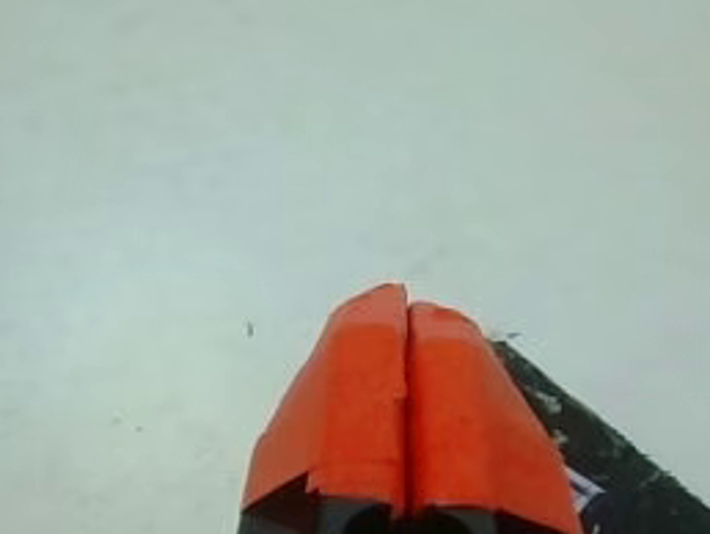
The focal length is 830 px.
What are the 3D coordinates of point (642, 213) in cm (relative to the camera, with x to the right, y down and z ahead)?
(7.7, -1.4, 22.2)

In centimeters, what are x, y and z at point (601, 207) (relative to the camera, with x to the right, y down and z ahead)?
(6.5, -1.5, 21.9)

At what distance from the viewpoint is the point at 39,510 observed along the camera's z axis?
12.3 centimetres

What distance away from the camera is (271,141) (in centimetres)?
20.1

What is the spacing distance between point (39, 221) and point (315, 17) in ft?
0.365

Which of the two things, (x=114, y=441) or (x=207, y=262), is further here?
(x=207, y=262)

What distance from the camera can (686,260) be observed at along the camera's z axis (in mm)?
213

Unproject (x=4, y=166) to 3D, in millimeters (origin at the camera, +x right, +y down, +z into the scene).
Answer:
(-69, -19, 172)

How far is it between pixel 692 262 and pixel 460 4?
11.4 cm

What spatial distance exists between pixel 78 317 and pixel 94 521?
0.041 meters

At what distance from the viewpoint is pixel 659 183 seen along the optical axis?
23.5 cm

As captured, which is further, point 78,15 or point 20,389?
point 78,15

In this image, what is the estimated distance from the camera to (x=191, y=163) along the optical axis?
0.615ft

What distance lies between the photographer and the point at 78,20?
213 millimetres

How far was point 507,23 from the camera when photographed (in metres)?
0.275

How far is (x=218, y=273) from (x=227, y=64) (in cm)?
7.2

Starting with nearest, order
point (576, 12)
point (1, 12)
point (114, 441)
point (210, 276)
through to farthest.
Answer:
1. point (114, 441)
2. point (210, 276)
3. point (1, 12)
4. point (576, 12)

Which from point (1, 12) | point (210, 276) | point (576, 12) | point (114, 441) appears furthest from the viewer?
point (576, 12)

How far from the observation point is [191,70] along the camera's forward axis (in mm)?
211

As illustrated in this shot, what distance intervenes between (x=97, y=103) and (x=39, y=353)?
0.071 m

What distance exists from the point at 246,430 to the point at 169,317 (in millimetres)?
28

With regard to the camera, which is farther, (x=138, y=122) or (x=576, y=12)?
(x=576, y=12)

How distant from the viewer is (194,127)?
0.646 feet
